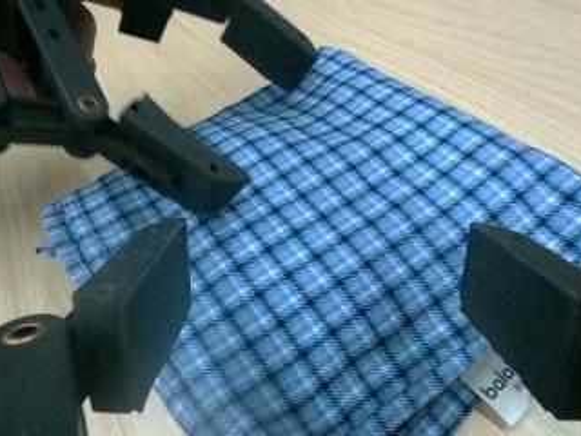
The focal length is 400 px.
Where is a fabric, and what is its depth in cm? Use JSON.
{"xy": [329, 344], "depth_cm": 11.8}
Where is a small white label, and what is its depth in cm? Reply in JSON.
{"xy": [489, 376], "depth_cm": 13.2}
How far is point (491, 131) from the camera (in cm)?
14.2
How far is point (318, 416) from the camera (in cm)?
11.2
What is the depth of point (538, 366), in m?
0.066
